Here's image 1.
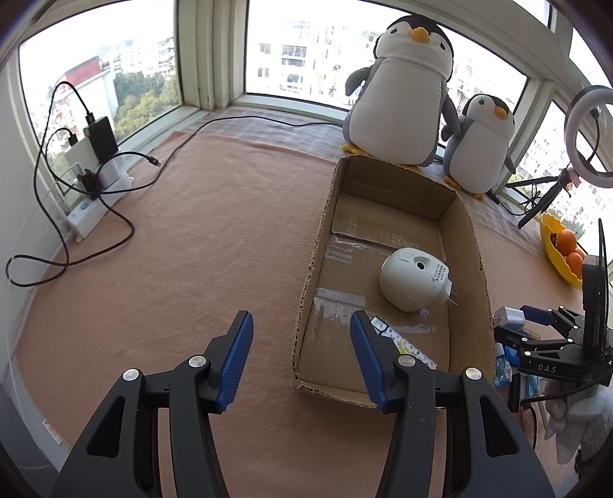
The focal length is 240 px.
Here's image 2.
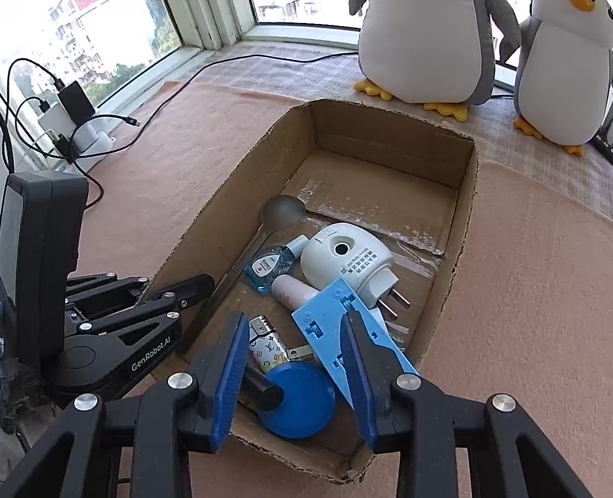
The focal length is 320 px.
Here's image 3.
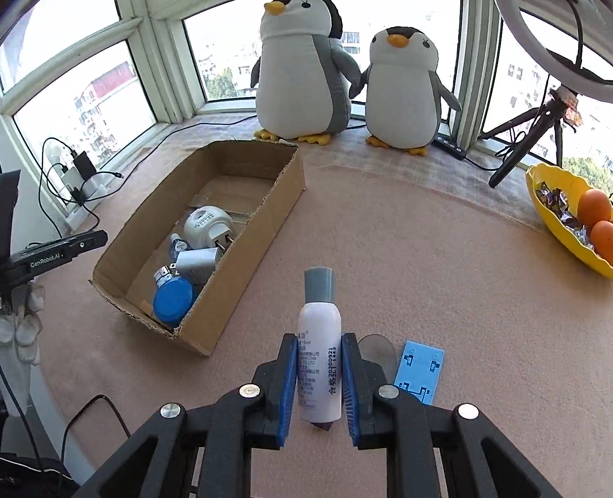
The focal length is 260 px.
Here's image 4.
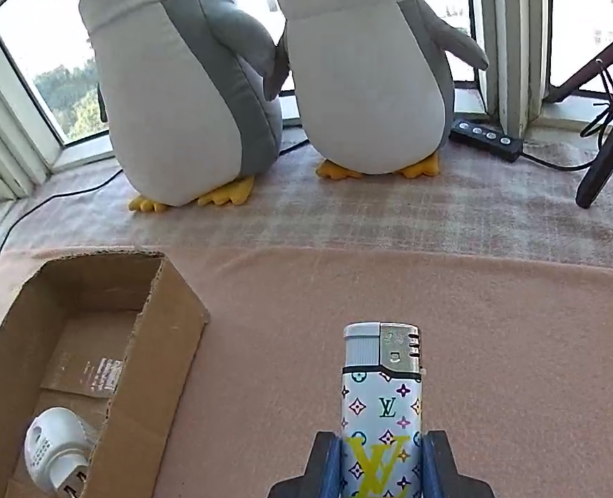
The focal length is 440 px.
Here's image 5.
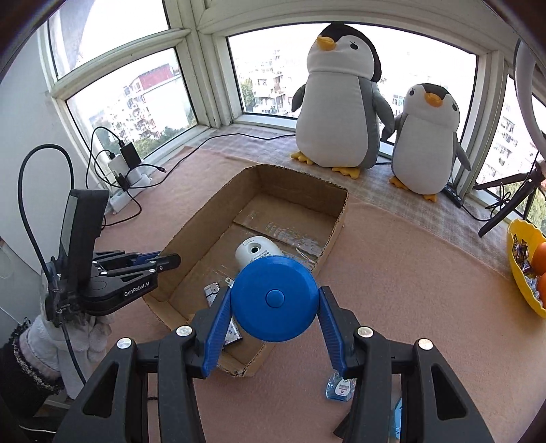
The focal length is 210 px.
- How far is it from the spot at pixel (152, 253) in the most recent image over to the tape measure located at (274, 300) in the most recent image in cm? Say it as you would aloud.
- Twenty centimetres
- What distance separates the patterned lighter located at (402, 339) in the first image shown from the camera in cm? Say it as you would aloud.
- Nineteen centimetres
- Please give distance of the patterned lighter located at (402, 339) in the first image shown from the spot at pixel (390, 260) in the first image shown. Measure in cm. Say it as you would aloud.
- Seven centimetres
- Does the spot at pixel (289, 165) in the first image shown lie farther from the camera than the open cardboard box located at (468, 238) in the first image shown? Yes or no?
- Yes
